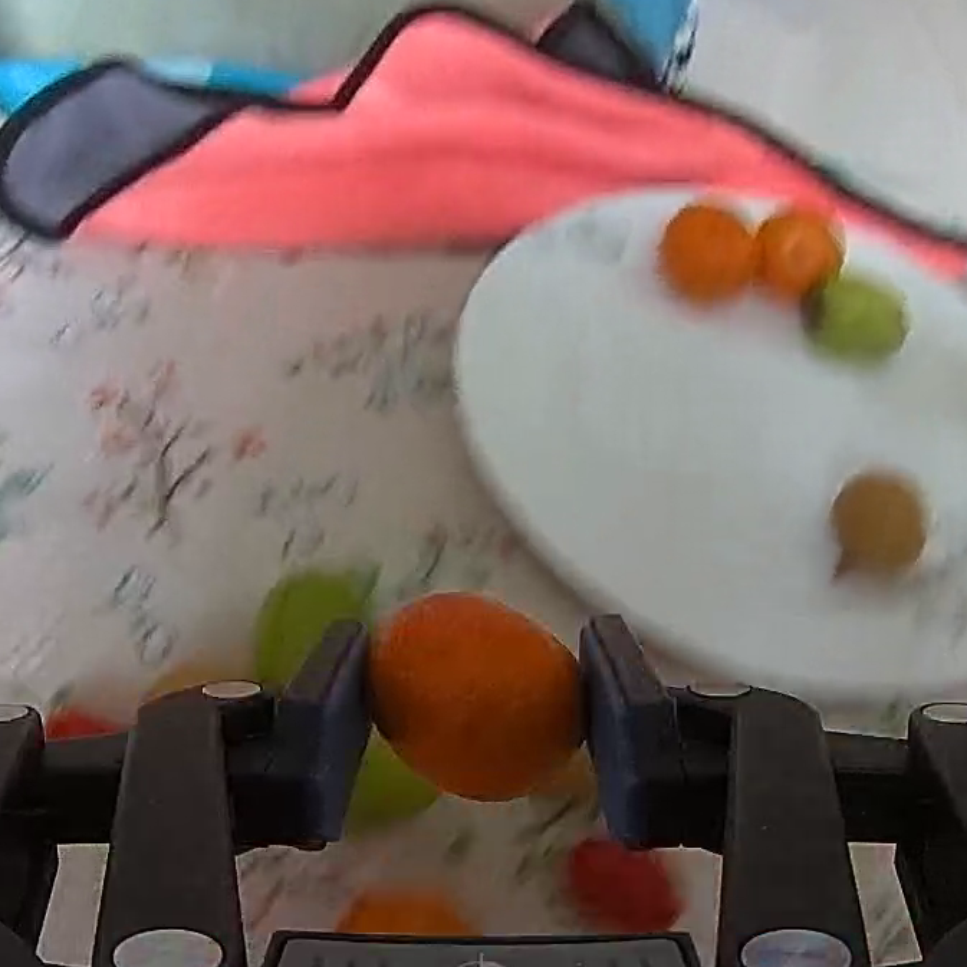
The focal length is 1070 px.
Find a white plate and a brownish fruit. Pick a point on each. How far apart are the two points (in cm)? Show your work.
White plate: at (700, 543), depth ≈ 28.4 cm
Brownish fruit: at (878, 525), depth ≈ 27.7 cm
Difference across the image ≈ 4.9 cm
Depth difference = 28.4 − 27.7 = 0.7 cm
Total distance = √(difference across the image² + depth difference²) = √(4.9² + 0.7²) = 4.9 cm
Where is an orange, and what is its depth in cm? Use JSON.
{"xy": [477, 696], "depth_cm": 13.0}
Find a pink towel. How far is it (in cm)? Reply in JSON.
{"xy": [411, 165], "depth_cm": 36.0}
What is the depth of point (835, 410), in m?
0.331
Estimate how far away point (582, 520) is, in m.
0.277
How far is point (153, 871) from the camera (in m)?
0.070
